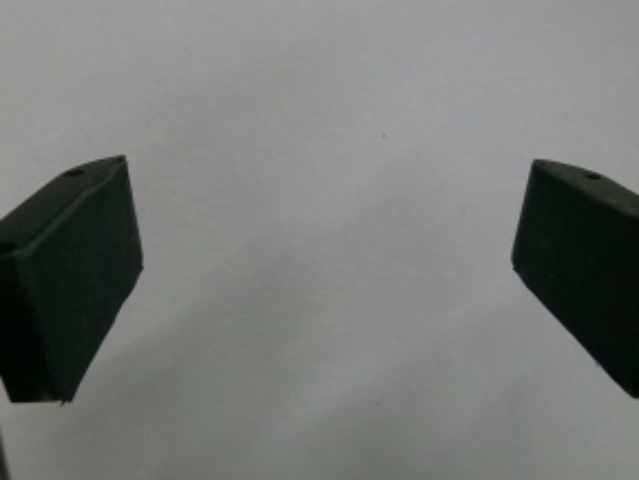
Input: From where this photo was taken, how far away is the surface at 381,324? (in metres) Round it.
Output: 0.14 m
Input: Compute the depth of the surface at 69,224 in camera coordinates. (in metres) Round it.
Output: 0.07 m
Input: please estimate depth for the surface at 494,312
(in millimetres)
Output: 145 mm
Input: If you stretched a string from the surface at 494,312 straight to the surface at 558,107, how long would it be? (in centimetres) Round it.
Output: 8 cm
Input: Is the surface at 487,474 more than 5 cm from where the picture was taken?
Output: yep
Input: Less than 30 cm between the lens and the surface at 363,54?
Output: yep
